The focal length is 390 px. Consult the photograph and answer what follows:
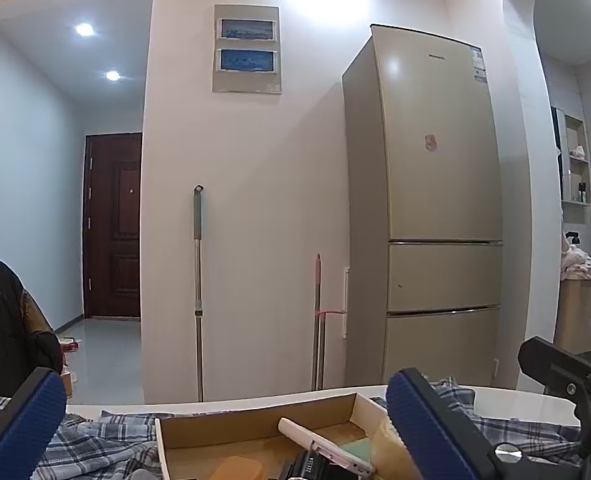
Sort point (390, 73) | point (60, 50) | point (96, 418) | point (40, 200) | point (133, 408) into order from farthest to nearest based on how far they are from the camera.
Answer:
point (40, 200), point (60, 50), point (390, 73), point (133, 408), point (96, 418)

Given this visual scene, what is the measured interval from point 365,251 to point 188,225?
763 mm

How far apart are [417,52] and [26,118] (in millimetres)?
2904

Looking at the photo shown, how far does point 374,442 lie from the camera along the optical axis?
282mm

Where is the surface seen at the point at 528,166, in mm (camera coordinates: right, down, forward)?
(1078, -339, 1505)

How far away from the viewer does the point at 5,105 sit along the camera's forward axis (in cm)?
210.3

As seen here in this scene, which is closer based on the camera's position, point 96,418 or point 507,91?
point 96,418

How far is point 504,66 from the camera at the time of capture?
1.57 metres

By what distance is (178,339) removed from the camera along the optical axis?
1.61 meters

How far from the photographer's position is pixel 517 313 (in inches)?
61.43

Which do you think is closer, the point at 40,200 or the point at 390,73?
the point at 390,73

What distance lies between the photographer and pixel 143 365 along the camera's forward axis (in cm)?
158.9

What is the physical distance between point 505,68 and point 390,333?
1400mm

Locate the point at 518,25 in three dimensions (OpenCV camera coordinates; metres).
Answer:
(1.197, -1.087, 1.507)

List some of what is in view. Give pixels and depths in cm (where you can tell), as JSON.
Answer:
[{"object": "fridge", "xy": [435, 212], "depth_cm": 132.7}, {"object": "white remote", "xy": [325, 444], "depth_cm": 30.0}, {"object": "orange case", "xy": [234, 479], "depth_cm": 28.3}, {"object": "round yellow tin", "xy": [397, 453]}, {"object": "mop", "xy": [198, 287], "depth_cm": 162.3}]

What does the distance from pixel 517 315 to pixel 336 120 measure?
124.9 centimetres

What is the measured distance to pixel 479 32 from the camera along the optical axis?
5.586 feet

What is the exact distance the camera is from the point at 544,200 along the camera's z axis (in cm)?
151.7
